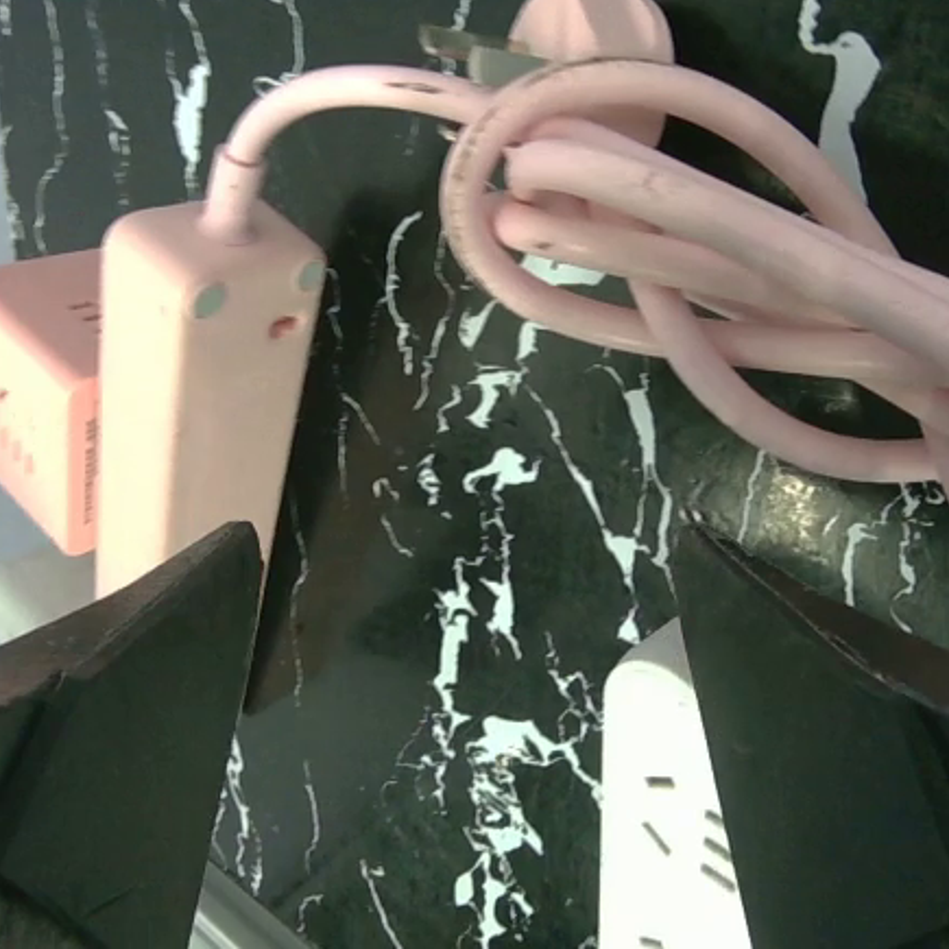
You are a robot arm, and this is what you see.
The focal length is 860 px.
Prompt: Cropping away the upper part of the picture bit by bit, which of the white power strip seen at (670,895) or the plug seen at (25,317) is the last to remain?
Response: the white power strip

Prompt: After a horizontal flip of this photo, the white power strip would be on which side of the gripper: right or left?
Response: left

Prompt: To get closer to the plug, which way should the gripper slide sideways in the camera's view, left or right?
Response: left

Prompt: If the photo is rotated 180 degrees, on which side of the white power strip does the plug appear, left or right?
Response: right

